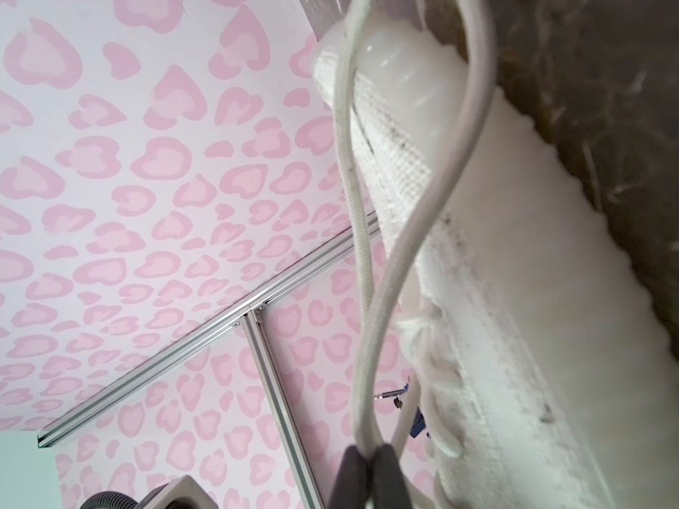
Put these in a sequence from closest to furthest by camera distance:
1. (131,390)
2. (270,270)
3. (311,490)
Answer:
1. (311,490)
2. (270,270)
3. (131,390)

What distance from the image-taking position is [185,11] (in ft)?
1.284

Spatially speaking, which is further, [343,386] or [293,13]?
[343,386]

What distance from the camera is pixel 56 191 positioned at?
1.633ft

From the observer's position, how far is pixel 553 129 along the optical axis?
0.075 m

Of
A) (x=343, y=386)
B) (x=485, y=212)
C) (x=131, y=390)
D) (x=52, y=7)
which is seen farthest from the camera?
(x=131, y=390)

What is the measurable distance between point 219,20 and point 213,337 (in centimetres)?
63.8

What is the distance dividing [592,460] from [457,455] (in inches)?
1.63

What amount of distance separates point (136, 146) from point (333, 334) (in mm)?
493

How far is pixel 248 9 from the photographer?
411mm

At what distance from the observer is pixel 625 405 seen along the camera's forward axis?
0.235 ft

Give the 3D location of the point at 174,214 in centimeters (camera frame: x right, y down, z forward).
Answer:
(-24.3, -5.7, 60.5)

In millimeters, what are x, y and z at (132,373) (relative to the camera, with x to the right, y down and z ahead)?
(-458, 248, 924)

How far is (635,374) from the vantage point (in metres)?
0.070

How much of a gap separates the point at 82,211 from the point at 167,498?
1.449 ft

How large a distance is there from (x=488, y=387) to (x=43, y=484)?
3.786ft

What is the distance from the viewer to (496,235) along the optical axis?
0.079 metres

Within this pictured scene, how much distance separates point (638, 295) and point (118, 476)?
1.055 metres

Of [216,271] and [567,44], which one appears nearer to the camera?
[567,44]

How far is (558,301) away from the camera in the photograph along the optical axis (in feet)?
0.232

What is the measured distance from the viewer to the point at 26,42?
1.199 feet

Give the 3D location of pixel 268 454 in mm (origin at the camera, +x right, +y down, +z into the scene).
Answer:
(-136, 365, 790)

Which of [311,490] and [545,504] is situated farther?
[311,490]
